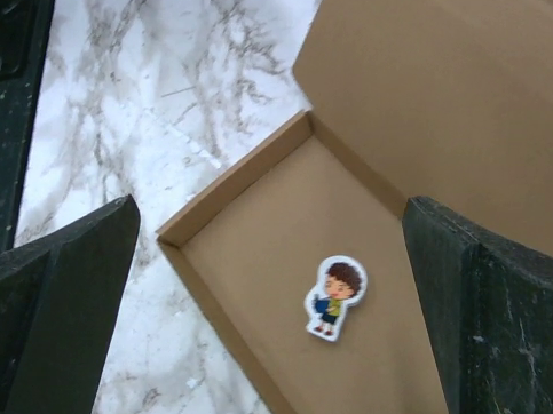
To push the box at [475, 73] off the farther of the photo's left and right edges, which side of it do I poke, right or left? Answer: Right
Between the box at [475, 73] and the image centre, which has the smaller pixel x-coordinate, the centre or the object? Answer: The centre
